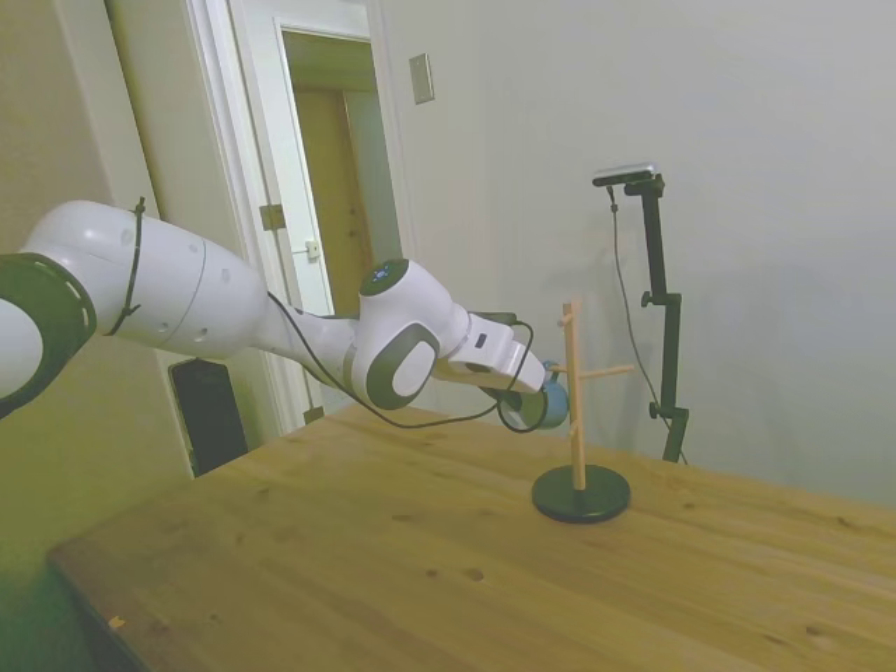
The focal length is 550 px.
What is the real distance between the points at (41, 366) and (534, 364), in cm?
53.1
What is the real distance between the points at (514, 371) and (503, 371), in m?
0.015
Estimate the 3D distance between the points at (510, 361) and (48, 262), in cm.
49.3
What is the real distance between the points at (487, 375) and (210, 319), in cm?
39.2
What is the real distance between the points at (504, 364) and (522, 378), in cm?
3.1
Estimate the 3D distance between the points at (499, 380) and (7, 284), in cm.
54.8
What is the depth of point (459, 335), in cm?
70.2
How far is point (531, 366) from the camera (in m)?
0.725
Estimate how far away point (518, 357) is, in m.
0.714
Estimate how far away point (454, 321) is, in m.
0.696
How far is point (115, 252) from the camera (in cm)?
42.8
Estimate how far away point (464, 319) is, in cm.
71.0
